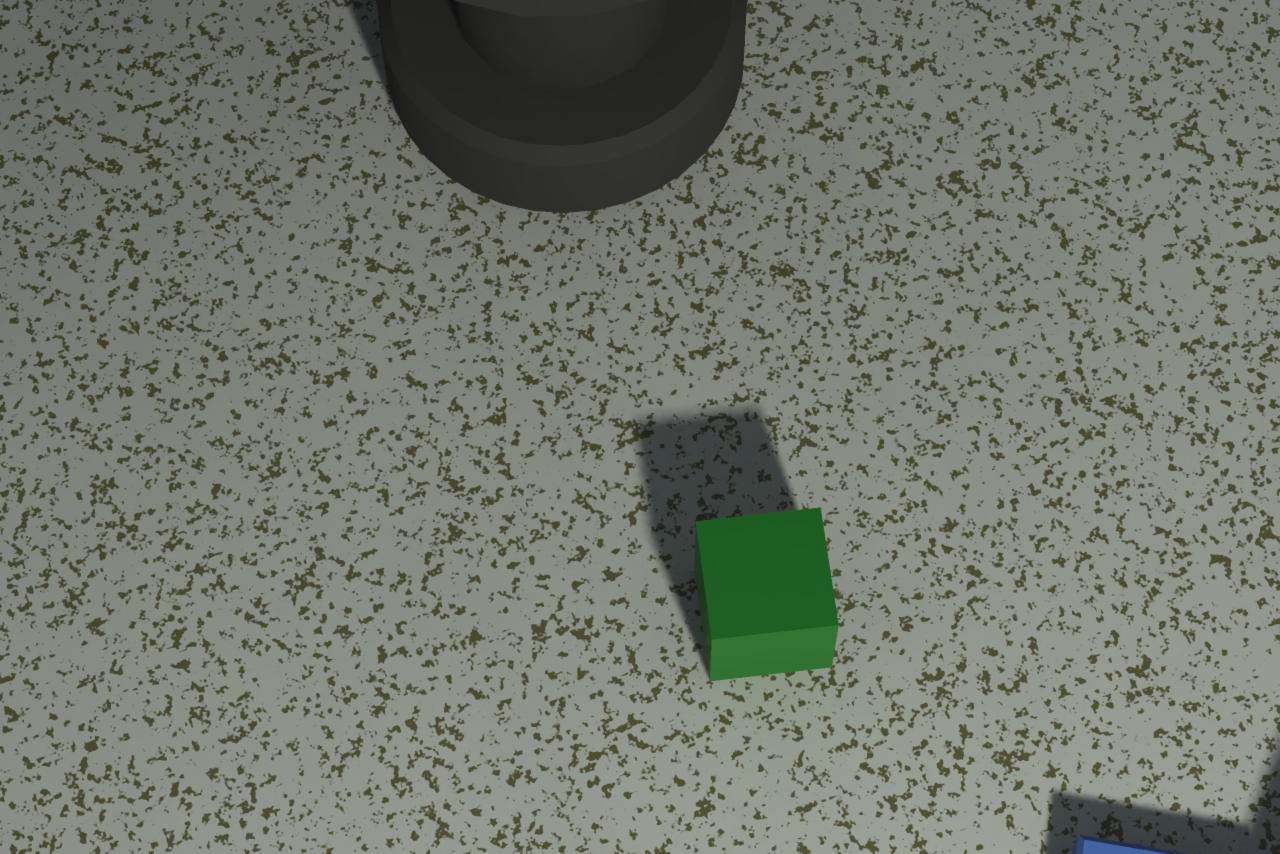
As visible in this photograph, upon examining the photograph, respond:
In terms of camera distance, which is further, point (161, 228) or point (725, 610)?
point (161, 228)

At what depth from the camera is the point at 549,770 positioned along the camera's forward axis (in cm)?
78.2

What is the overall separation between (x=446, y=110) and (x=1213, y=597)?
24.3 cm

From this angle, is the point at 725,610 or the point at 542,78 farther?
the point at 542,78

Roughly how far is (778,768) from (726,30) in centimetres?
20.3

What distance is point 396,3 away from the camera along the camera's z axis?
0.83 m

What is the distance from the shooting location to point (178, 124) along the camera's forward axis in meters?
0.86

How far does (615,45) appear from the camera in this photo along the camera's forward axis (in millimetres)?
810

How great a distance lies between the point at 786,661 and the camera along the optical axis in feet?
2.57

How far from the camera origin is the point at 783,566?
2.526 feet

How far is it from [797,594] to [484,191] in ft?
0.51

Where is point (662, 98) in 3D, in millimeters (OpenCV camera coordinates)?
(6, -89, 822)

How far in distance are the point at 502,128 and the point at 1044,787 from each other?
0.23 metres

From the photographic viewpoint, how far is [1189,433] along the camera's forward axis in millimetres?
819

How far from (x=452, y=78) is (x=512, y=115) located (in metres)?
0.02

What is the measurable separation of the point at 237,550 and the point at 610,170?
0.471ft

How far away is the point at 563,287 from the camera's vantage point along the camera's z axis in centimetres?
83.8

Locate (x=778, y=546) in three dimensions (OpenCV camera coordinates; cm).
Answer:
(3.5, 3.0, 77.2)

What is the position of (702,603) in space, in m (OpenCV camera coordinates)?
(0.016, 0.046, 0.785)

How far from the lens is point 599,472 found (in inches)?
32.11
